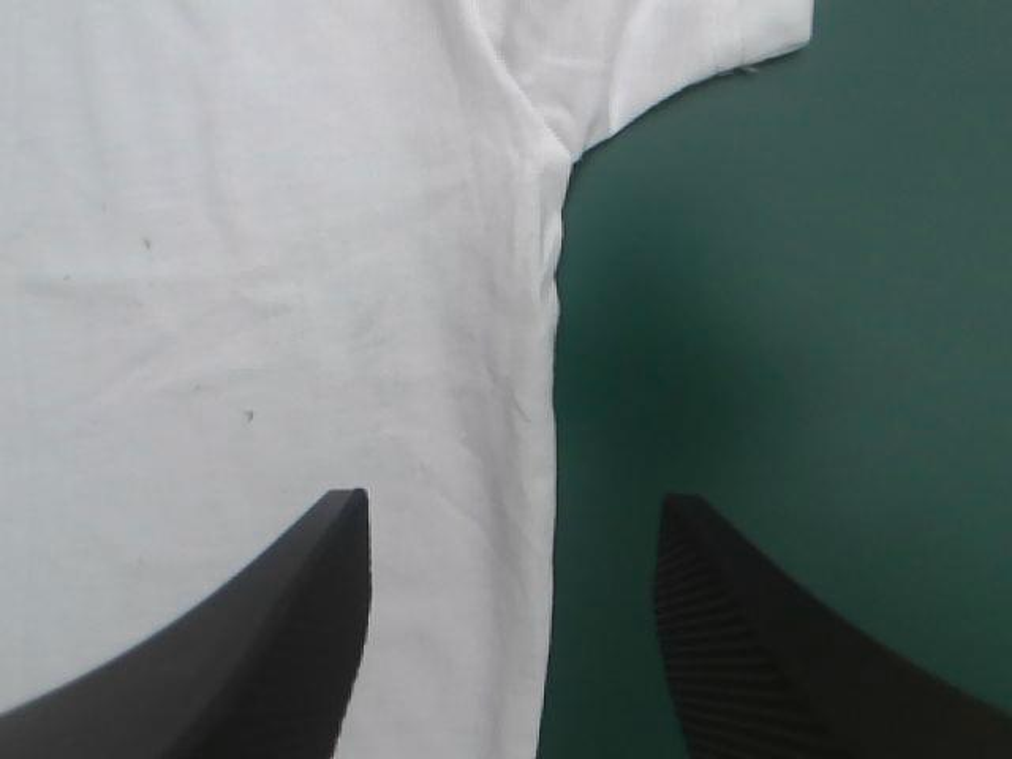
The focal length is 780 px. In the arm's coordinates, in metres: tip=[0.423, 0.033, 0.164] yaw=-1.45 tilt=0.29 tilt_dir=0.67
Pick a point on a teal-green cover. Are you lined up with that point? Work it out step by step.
Teal-green cover: pixel (791, 350)
Spot straight below the gripper: (556, 437)
Offset right in the image ≈ 0.056 m
Offset up in the image ≈ 0.023 m
Image right, in the arm's axes = (cos(yaw), sin(yaw)) = (cos(-1.45), sin(-1.45)) = (0.121, -0.993)
Image up, in the arm's axes = (-sin(yaw), cos(yaw)) = (0.993, 0.121)
Move = offset right · image right + offset up · image up = 0.056 · (0.121, -0.993) + 0.023 · (0.993, 0.121) = (0.030, -0.053) m
Target = tip + move = (0.423, 0.033) + (0.030, -0.053) = (0.453, -0.020) m
Length of the move = √(0.030² + (-0.053)²) = 0.061 m
Lined up (within 0.02 m)? 0.061 ≥ 0.02, so no
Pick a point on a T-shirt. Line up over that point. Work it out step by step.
T-shirt: pixel (271, 269)
Spot straight below the gripper: (556, 437)
Offset right in the image ≈ -0.077 m
Offset up in the image ≈ 0.041 m
Image right, in the arm's axes = (cos(yaw), sin(yaw)) = (cos(-1.45), sin(-1.45)) = (0.121, -0.993)
Image up, in the arm's axes = (-sin(yaw), cos(yaw)) = (0.993, 0.121)
Move = offset right · image right + offset up · image up = -0.077 · (0.121, -0.993) + 0.041 · (0.993, 0.121) = (0.031, 0.081) m
Target = tip + move = (0.423, 0.033) + (0.031, 0.081) = (0.454, 0.114) m
Length of the move = √(0.031² + 0.081²) = 0.087 m
Lined up to begin with (within 0.02 m)? 0.087 ≥ 0.02, so no
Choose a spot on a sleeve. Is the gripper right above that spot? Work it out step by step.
Sleeve: pixel (680, 48)
Spot straight below the gripper: (556, 437)
Offset right in the image ≈ 0.027 m
Offset up in the image ≈ 0.094 m
Image right, in the arm's axes = (cos(yaw), sin(yaw)) = (cos(-1.45), sin(-1.45)) = (0.121, -0.993)
Image up, in the arm's axes = (-sin(yaw), cos(yaw)) = (0.993, 0.121)
Move = offset right · image right + offset up · image up = 0.027 · (0.121, -0.993) + 0.094 · (0.993, 0.121) = (0.097, -0.015) m
Target = tip + move = (0.423, 0.033) + (0.097, -0.015) = (0.520, 0.018) m
Length of the move = √(0.097² + (-0.015)²) = 0.098 m
Lined up (within 0.02 m)? 0.098 ≥ 0.02, so no
